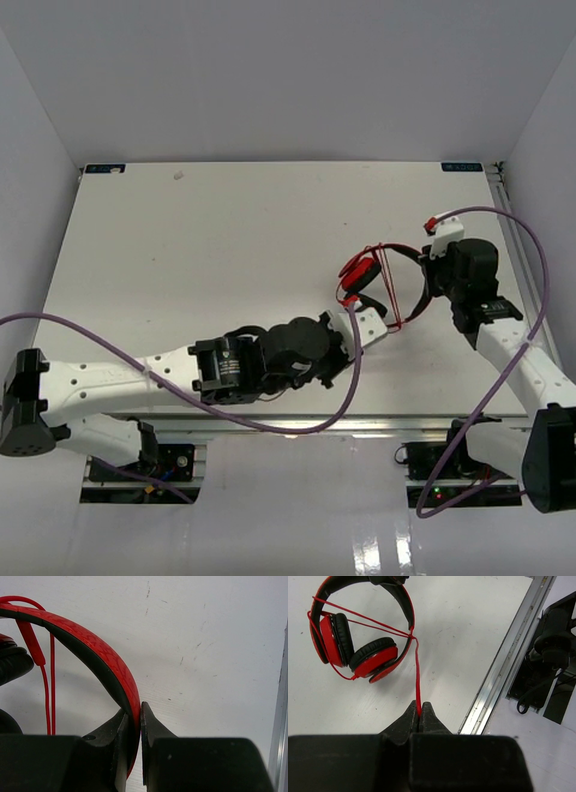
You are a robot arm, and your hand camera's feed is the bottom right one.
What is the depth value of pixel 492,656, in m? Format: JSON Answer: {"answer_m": 0.396}
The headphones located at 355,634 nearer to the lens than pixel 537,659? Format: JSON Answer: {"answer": false}
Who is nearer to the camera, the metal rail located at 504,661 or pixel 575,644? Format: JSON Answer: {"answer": "pixel 575,644"}
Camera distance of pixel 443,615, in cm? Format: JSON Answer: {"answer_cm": 43.7}
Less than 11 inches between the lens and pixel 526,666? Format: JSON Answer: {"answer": false}
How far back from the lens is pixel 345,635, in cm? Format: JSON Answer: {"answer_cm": 27.8}
